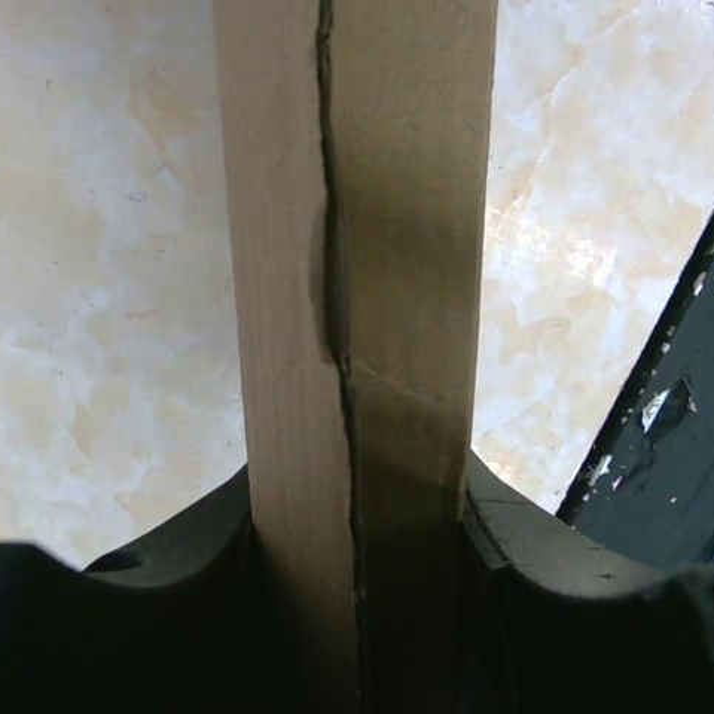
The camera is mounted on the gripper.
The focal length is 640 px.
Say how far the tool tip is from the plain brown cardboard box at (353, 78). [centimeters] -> about 9.7 centimeters
